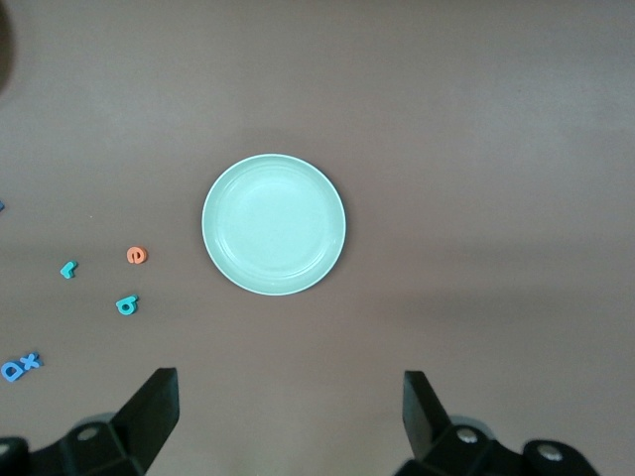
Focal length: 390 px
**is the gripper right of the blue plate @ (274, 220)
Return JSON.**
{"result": true}

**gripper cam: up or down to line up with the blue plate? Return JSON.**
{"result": "up"}

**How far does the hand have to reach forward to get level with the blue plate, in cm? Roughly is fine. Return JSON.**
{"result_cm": 39}

